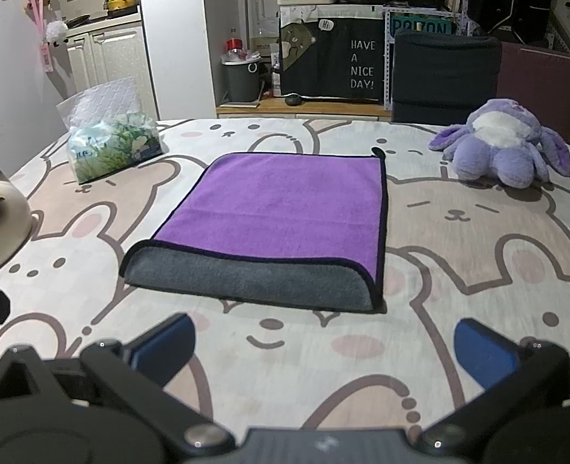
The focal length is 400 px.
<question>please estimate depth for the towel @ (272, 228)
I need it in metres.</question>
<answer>0.507 m.</answer>
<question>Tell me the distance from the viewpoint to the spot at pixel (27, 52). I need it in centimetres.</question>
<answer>About 99.5 cm.</answer>
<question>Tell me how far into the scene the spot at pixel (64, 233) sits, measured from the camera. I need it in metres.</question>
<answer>Maybe 0.548 m.</answer>
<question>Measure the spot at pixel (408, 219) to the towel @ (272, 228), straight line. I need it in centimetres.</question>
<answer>~17.6 cm</answer>
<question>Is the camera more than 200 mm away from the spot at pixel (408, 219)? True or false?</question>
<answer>true</answer>
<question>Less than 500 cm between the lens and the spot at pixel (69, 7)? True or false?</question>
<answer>true</answer>
